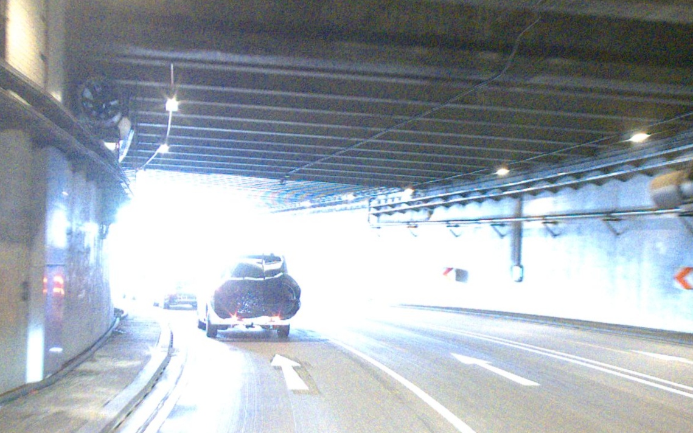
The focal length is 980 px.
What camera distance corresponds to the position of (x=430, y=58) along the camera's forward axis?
17354mm

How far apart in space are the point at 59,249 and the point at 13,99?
94.4 inches

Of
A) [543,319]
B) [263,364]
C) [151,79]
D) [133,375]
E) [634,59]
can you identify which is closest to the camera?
[133,375]

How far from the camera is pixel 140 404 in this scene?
11.3 metres

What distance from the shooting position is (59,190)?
12.5 meters

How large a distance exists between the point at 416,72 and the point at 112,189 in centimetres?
606

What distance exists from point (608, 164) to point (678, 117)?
5904 millimetres

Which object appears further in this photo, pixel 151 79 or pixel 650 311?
pixel 650 311

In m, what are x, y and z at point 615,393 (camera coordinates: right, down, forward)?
(3.39, 2.13, 12.14)

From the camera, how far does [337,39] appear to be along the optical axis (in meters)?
17.2

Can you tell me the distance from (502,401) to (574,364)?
181 inches

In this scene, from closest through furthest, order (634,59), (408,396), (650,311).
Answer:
(408,396)
(634,59)
(650,311)

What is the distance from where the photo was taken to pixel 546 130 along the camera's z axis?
1026 inches

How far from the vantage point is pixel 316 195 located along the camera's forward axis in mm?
49136

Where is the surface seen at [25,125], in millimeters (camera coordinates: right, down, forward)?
(-3248, -871, 10189)

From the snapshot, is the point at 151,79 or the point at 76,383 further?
the point at 151,79

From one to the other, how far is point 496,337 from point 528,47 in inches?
268

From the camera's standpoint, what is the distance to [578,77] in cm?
1770

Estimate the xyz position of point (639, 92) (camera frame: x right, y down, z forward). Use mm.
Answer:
(5789, -2345, 19333)

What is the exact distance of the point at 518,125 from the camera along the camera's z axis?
77.4 ft

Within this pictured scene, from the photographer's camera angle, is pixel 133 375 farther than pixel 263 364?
No

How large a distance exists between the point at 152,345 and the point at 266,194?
104 feet

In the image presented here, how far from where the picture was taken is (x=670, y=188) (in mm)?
22699
